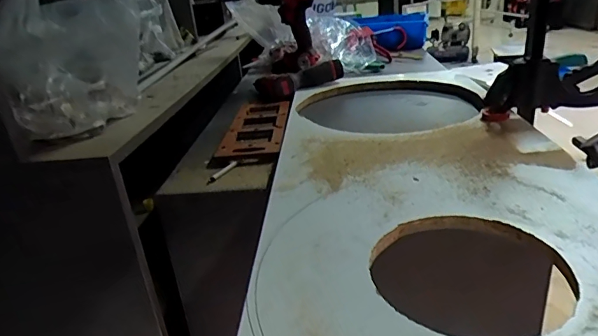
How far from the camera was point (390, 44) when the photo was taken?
138.8cm

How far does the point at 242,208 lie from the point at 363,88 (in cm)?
50.4

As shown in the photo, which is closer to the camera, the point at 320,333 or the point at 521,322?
the point at 320,333

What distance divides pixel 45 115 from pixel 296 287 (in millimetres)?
398

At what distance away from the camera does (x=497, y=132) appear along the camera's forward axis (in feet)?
2.206

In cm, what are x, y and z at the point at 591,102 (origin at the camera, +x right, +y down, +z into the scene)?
(46.1, -10.3, 68.9)

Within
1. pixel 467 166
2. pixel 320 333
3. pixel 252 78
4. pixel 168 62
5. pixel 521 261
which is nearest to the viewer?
pixel 320 333

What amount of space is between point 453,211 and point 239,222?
0.305 metres

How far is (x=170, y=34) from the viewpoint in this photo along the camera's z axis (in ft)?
3.525

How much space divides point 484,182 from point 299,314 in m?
0.302

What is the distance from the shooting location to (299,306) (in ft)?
1.221

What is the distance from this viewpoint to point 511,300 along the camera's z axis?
2.157ft

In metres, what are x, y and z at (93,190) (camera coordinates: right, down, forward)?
(-0.254, 0.028, 0.539)

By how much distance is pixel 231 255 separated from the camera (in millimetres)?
676

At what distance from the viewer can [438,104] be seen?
2.877 feet

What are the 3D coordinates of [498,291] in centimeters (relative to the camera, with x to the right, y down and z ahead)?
(29.9, 18.4, 65.5)

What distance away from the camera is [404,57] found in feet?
4.350

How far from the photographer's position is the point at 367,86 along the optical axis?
1.015 meters

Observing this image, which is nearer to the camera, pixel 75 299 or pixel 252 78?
pixel 75 299

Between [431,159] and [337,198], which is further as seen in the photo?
[431,159]

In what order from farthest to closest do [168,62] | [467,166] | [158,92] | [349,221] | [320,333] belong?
[168,62], [158,92], [467,166], [349,221], [320,333]

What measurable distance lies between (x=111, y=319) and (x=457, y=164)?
1.780ft

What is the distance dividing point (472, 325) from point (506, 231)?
0.267 m
